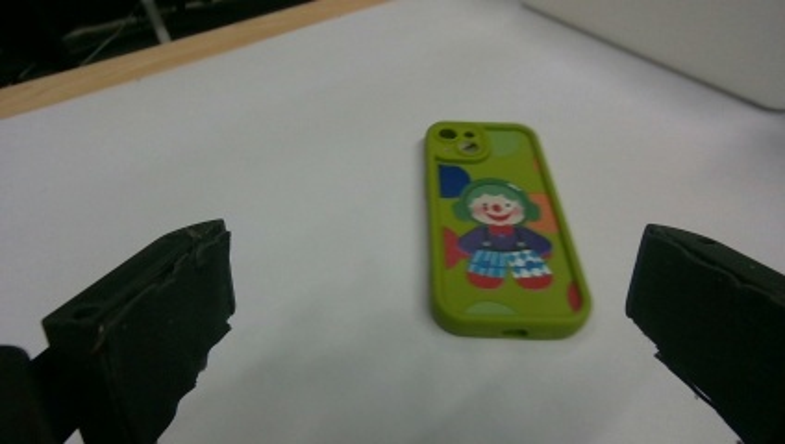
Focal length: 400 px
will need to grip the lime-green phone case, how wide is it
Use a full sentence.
The width across the lime-green phone case works out to 2.9 inches.
